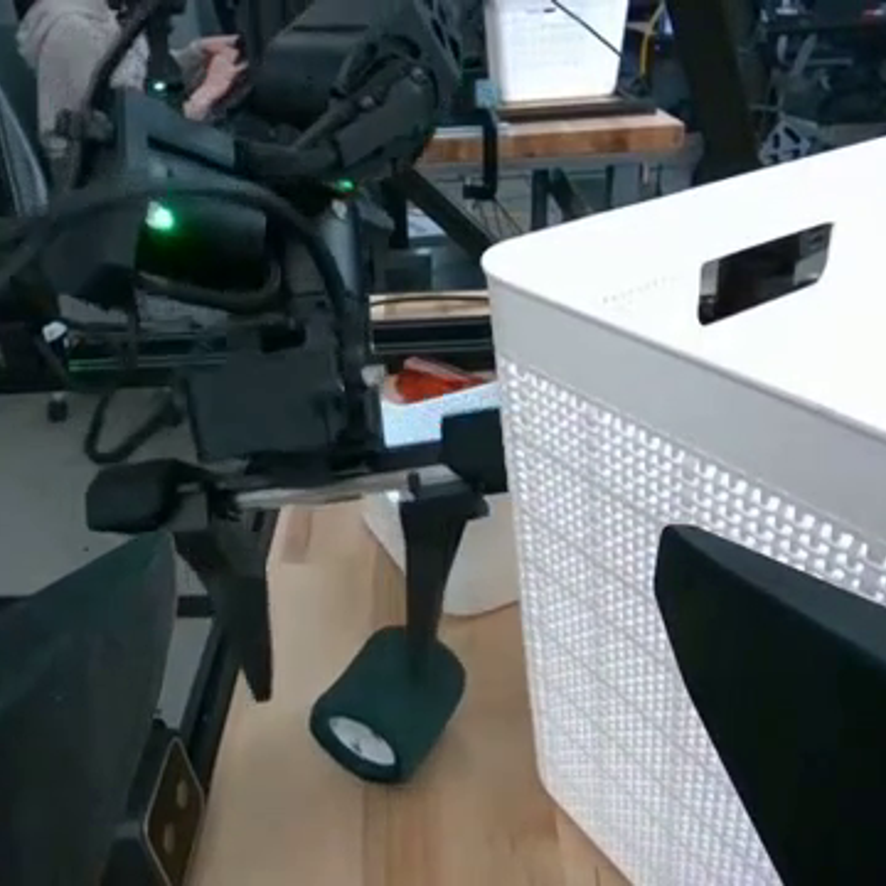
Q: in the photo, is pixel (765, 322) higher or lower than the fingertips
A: higher
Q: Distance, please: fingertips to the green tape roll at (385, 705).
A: 22.4 cm
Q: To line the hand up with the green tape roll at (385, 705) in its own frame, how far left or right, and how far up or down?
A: 0.1 cm to the right, then 15.3 cm down
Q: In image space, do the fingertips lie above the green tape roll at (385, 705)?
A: yes
